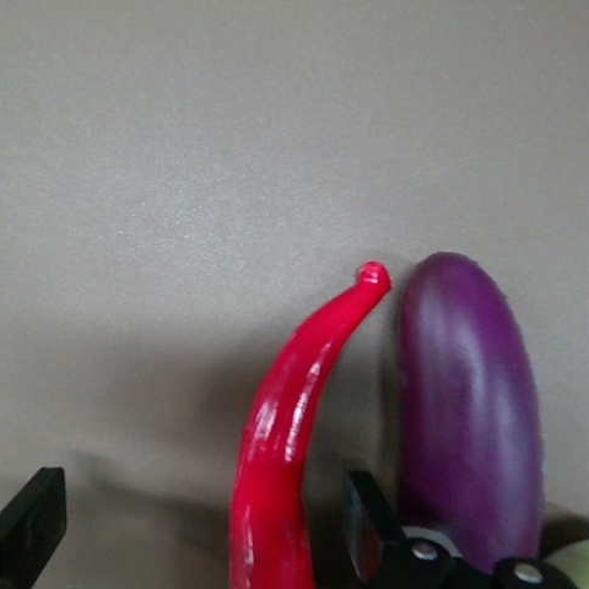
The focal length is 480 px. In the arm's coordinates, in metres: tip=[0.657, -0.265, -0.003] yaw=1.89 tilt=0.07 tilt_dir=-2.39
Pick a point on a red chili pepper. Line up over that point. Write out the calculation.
Red chili pepper: at (270, 540)
Going straight down, the gripper lands at: (207, 476)
Gap right in the image ≈ 0.022 m
Gap up in the image ≈ -0.005 m
Image right, in the arm's axes = (cos(yaw), sin(yaw)) = (cos(1.89), sin(1.89)) = (-0.314, 0.949)
Image up, in the arm's axes = (-sin(yaw), cos(yaw)) = (-0.949, -0.314)
Move = gap right · image right + gap up · image up = 0.022 · (-0.314, 0.949) + (-0.005) · (-0.949, -0.314) = (-0.002, 0.022) m
New position = tip + move = (0.657, -0.265) + (-0.002, 0.022) = (0.655, -0.243) m
Length of the move = √((-0.002)² + 0.022²) = 0.022 m
Lined up already (within 0.02 m)? 0.022 ≥ 0.02, so no
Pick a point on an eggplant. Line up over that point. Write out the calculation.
Eggplant: at (469, 479)
Going straight down, the gripper lands at: (207, 476)
Gap right in the image ≈ 0.078 m
Gap up in the image ≈ 0.011 m
Image right, in the arm's axes = (cos(yaw), sin(yaw)) = (cos(1.89), sin(1.89)) = (-0.314, 0.949)
Image up, in the arm's axes = (-sin(yaw), cos(yaw)) = (-0.949, -0.314)
Move = gap right · image right + gap up · image up = 0.078 · (-0.314, 0.949) + 0.011 · (-0.949, -0.314) = (-0.035, 0.071) m
New position = tip + move = (0.657, -0.265) + (-0.035, 0.071) = (0.622, -0.194) m
Length of the move = √((-0.035)² + 0.071²) = 0.079 m
Lined up already (within 0.02 m)? 0.079 ≥ 0.02, so no
